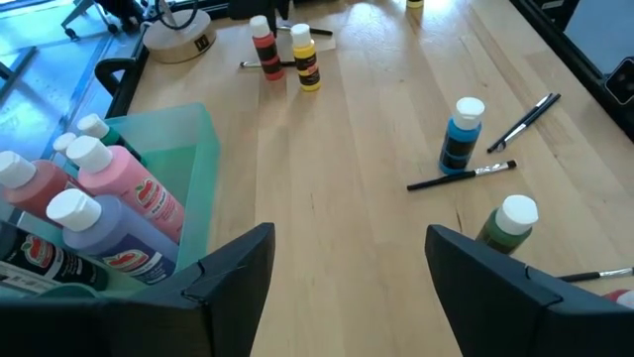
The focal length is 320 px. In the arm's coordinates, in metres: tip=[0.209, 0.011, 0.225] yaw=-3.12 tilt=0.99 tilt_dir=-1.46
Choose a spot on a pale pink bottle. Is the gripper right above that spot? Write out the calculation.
Pale pink bottle: at (113, 175)
Spot straight below the gripper: (367, 351)
Gap right in the picture ≈ -0.215 m
Gap up in the picture ≈ 0.127 m
Picture right, in the arm's axes = (cos(yaw), sin(yaw)) = (cos(-3.12), sin(-3.12)) = (-1.000, -0.022)
Picture up, in the arm's axes = (-sin(yaw), cos(yaw)) = (0.022, -1.000)
Move = gap right * picture right + gap up * picture up = -0.215 * (-1.000, -0.022) + 0.127 * (0.022, -1.000) = (0.218, -0.122) m
New position = tip + move = (0.209, 0.011) + (0.218, -0.122) = (0.427, -0.111) m
Distance to move = sqrt(0.218^2 + (-0.122)^2) = 0.250 m
Lined up (within 0.02 m)? 0.250 >= 0.02, so no
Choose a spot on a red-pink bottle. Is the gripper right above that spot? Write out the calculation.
Red-pink bottle: at (34, 179)
Spot straight below the gripper: (367, 351)
Gap right in the picture ≈ -0.292 m
Gap up in the picture ≈ 0.125 m
Picture right, in the arm's axes = (cos(yaw), sin(yaw)) = (cos(-3.12), sin(-3.12)) = (-1.000, -0.022)
Picture up, in the arm's axes = (-sin(yaw), cos(yaw)) = (0.022, -1.000)
Move = gap right * picture right + gap up * picture up = -0.292 * (-1.000, -0.022) + 0.125 * (0.022, -1.000) = (0.295, -0.119) m
New position = tip + move = (0.209, 0.011) + (0.295, -0.119) = (0.504, -0.108) m
Distance to move = sqrt(0.295^2 + (-0.119)^2) = 0.318 m
Lined up (within 0.02 m)? 0.318 >= 0.02, so no
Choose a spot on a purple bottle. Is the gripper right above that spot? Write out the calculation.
Purple bottle: at (109, 233)
Spot straight below the gripper: (367, 351)
Gap right in the picture ≈ -0.198 m
Gap up in the picture ≈ 0.068 m
Picture right, in the arm's axes = (cos(yaw), sin(yaw)) = (cos(-3.12), sin(-3.12)) = (-1.000, -0.022)
Picture up, in the arm's axes = (-sin(yaw), cos(yaw)) = (0.022, -1.000)
Move = gap right * picture right + gap up * picture up = -0.198 * (-1.000, -0.022) + 0.068 * (0.022, -1.000) = (0.199, -0.064) m
New position = tip + move = (0.209, 0.011) + (0.199, -0.064) = (0.408, -0.053) m
Distance to move = sqrt(0.199^2 + (-0.064)^2) = 0.209 m
Lined up (within 0.02 m)? 0.209 >= 0.02, so no
